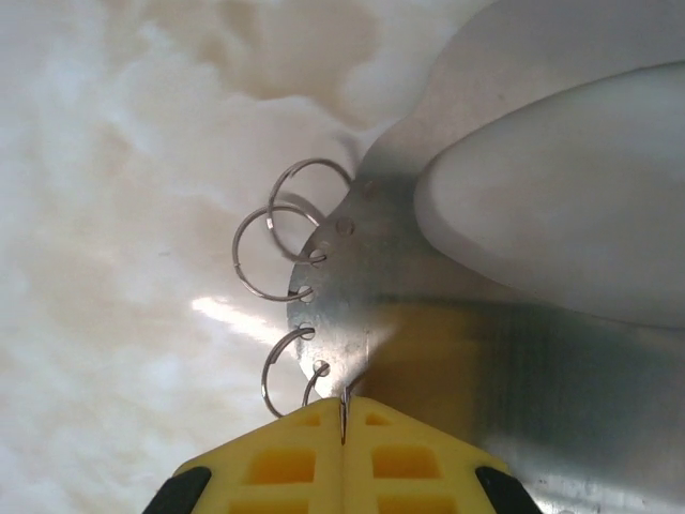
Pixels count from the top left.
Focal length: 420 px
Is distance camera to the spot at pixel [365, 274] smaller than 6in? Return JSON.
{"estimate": true}
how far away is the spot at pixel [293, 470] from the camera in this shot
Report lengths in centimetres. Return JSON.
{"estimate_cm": 7.2}
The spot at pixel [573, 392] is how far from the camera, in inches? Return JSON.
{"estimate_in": 3.7}
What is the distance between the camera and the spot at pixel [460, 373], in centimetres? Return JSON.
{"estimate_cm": 10.0}
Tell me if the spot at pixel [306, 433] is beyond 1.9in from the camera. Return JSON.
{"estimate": true}
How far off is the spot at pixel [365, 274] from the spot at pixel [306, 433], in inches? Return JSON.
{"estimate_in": 1.6}
